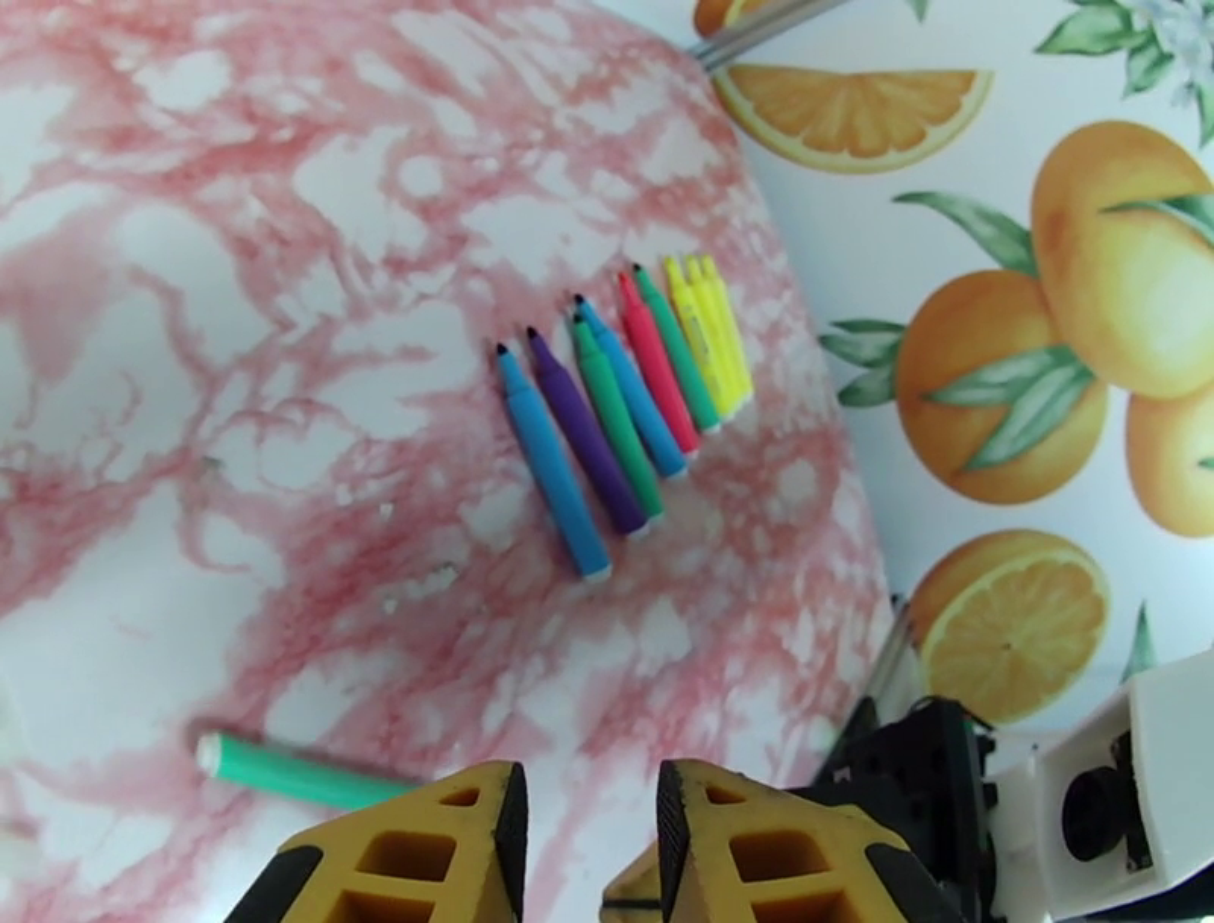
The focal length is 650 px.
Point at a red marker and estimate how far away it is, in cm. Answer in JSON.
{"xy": [638, 322], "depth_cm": 38.5}
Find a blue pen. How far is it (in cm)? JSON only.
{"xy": [533, 427], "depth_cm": 30.0}
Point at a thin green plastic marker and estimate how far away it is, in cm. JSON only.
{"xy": [237, 761], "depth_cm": 16.5}
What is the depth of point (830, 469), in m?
0.605
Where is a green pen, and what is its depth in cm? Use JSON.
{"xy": [689, 377], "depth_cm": 41.0}
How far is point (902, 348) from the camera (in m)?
0.668
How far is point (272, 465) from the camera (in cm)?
21.1
